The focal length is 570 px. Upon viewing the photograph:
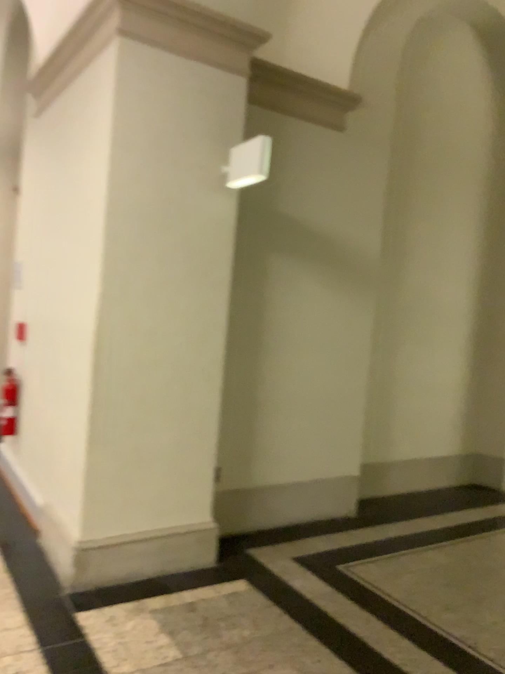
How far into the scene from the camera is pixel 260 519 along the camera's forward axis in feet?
12.8

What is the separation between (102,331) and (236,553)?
1.61 metres

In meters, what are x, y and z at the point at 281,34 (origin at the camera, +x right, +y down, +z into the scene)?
(0.18, -1.92, 3.63)

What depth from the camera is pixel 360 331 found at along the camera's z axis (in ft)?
14.1

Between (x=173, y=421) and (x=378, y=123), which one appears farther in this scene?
(x=378, y=123)

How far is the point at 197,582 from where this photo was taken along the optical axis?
304 cm

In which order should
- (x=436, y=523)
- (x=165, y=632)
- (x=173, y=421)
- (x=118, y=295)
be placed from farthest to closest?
(x=436, y=523) → (x=173, y=421) → (x=118, y=295) → (x=165, y=632)

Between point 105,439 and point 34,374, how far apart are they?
118 cm

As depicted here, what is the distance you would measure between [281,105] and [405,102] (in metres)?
1.69

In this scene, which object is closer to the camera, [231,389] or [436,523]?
[231,389]

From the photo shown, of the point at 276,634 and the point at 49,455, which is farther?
the point at 49,455

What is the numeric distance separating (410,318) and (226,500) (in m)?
2.31

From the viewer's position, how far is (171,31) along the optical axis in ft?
9.62

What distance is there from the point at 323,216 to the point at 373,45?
134cm

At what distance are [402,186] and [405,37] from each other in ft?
3.74

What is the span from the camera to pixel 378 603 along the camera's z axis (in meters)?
2.98

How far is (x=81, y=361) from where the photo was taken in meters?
3.01

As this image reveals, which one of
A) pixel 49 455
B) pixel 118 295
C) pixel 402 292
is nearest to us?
pixel 118 295

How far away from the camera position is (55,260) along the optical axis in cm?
358

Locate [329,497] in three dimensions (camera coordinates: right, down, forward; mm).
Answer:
(561, 1212, 4234)

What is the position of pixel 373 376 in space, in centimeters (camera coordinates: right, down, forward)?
(100, 35, 475)

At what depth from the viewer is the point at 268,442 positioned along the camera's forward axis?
391cm

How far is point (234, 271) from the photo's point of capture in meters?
3.64
